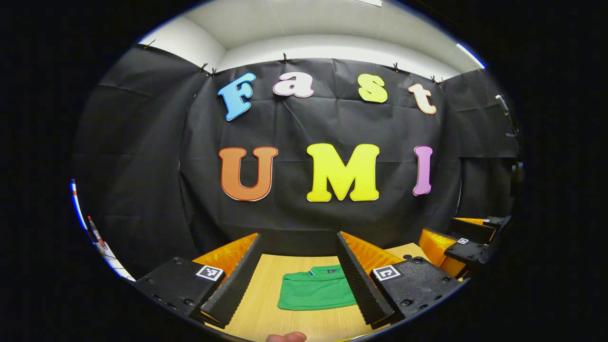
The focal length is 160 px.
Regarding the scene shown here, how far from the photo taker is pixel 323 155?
67.3 cm

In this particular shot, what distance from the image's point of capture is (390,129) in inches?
24.96

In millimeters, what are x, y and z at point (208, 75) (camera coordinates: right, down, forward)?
(-675, -803, 691)

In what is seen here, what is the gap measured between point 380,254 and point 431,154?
82.1 cm

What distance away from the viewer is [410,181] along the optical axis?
60.1 cm

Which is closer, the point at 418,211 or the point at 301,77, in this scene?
the point at 418,211

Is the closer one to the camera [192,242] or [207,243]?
[192,242]

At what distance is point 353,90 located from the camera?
67.5 cm

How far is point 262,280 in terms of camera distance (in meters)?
0.444

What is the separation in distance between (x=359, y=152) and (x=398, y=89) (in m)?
0.543

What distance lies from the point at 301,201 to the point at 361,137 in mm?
440

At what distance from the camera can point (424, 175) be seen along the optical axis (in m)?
0.584

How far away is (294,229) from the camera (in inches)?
26.15

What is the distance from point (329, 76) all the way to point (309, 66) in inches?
6.24

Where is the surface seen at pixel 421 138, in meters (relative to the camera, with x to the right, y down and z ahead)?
(0.614, -0.211, 0.591)

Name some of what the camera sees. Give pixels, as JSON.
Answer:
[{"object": "black cloth wall", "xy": [143, 156]}, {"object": "wooden table", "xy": [266, 294]}, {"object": "green shirt", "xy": [318, 290]}]

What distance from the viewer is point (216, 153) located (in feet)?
2.256
